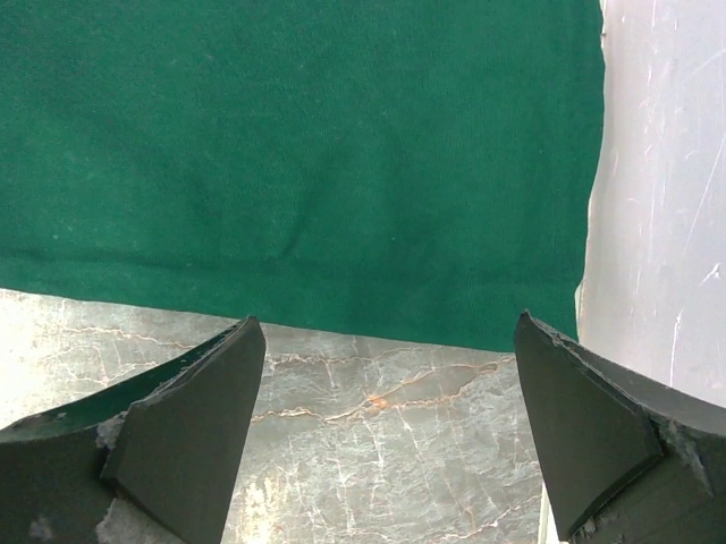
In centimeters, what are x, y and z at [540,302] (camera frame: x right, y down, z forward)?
(10.0, 1.7, 27.0)

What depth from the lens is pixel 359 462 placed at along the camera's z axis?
0.25 m

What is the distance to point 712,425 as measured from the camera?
2.62 inches

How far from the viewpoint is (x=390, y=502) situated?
25.5cm

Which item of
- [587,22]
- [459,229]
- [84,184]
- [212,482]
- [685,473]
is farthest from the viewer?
[587,22]

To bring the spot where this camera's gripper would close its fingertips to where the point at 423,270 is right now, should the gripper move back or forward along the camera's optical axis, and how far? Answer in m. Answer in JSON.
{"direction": "forward", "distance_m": 0.111}

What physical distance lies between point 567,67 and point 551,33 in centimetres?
2.2

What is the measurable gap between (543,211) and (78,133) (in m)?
0.24

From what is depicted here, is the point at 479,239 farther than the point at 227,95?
Yes

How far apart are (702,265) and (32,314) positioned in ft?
1.00

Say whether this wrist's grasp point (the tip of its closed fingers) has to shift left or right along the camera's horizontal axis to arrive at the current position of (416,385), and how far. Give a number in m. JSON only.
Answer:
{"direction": "right", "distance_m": 0.021}

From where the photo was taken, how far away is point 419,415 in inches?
10.21

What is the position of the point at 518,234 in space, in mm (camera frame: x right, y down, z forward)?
(88, -21, 271)

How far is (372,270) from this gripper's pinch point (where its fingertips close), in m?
0.11

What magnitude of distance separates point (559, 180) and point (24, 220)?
27.1cm

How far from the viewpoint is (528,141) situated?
10.85 inches

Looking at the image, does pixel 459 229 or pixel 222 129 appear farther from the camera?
pixel 459 229

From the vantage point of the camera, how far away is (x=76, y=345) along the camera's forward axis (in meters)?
0.23

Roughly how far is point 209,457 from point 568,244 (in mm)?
234

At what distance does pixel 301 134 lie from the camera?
0.827ft

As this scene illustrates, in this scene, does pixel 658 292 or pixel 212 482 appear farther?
pixel 658 292

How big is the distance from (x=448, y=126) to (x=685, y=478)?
0.23 meters

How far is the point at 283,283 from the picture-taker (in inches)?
9.76

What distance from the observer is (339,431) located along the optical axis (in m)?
0.25

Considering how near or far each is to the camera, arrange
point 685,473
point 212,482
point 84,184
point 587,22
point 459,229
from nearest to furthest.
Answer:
point 685,473 → point 212,482 → point 84,184 → point 459,229 → point 587,22

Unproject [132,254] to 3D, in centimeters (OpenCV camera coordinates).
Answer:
(-10.7, -0.8, 23.5)

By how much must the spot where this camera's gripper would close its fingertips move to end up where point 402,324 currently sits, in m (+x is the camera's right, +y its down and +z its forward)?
(0.013, 0.011, 0.110)
